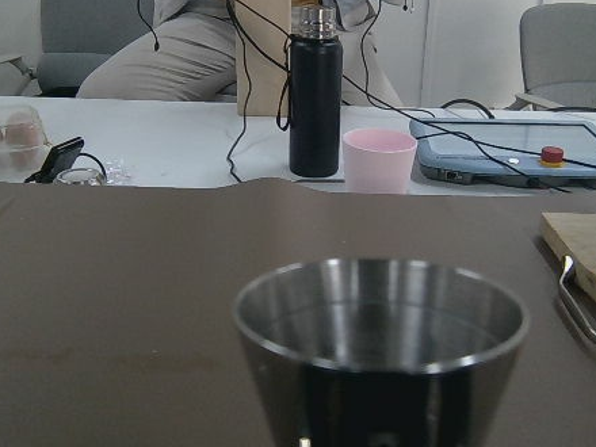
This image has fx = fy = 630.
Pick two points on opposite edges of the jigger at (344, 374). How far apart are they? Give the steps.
Real size ≈ 7.6 cm
Edge pixels: (252, 374), (507, 374)
Apparent size = 507 - 252 = 255 px
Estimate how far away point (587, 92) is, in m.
2.022
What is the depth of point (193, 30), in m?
1.432
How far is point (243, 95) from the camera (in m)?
1.130
